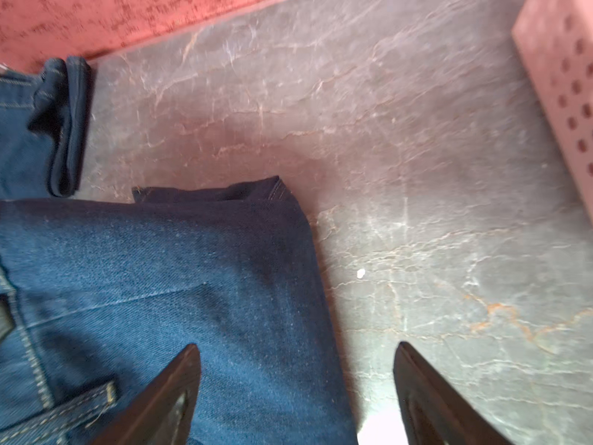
Prompt: The spot at pixel (197, 342) — depth?
(1) 34.0 cm (2) 71.7 cm (3) 16.1 cm (4) 151.5 cm
Response: 3

Prompt: The spot at pixel (14, 68) — depth?
(1) 48.0 cm (2) 24.9 cm
Response: 1

Prompt: The spot at pixel (409, 72) — depth?
(1) 40.0 cm (2) 71.5 cm (3) 22.4 cm
Response: 3

Prompt: The spot at pixel (529, 80) — depth?
(1) 13.1 cm (2) 19.1 cm
Response: 2

Prompt: The spot at pixel (436, 61) — depth?
(1) 21.6 cm (2) 6.0 cm (3) 11.4 cm
Response: 1

Prompt: The spot at pixel (261, 50) — depth?
(1) 14.4 cm (2) 56.5 cm (3) 7.3 cm (4) 28.5 cm
Response: 4

